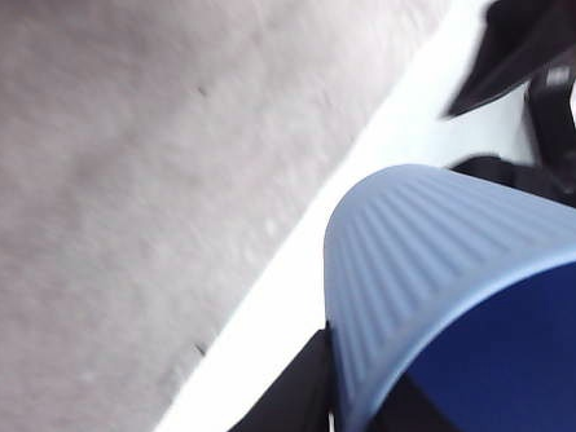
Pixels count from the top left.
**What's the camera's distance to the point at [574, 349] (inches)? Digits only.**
5.8

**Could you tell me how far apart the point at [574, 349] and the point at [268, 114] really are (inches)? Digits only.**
12.4

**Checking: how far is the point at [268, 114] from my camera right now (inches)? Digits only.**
16.9

